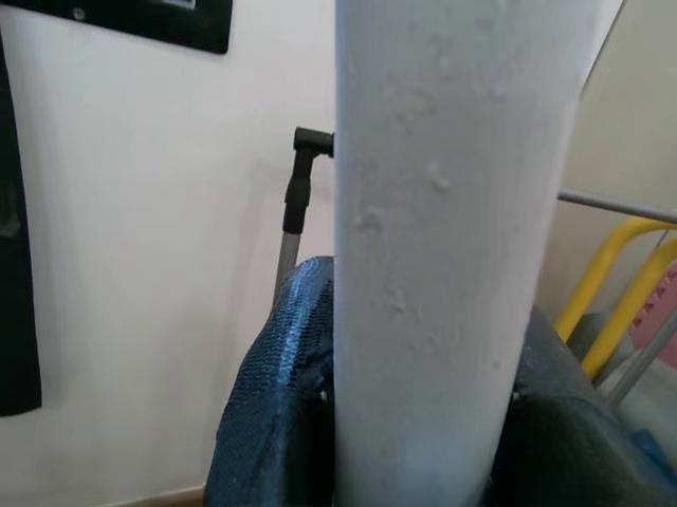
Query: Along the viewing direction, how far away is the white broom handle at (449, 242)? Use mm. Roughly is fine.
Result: 54 mm
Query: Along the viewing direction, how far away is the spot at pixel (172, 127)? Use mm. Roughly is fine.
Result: 429 mm
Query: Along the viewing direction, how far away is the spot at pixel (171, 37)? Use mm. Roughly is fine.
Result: 394 mm
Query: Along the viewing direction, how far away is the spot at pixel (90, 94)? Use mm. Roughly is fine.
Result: 389 mm
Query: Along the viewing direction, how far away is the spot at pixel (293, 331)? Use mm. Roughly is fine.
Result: 64 mm
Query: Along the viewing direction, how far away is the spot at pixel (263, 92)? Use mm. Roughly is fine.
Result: 445 mm
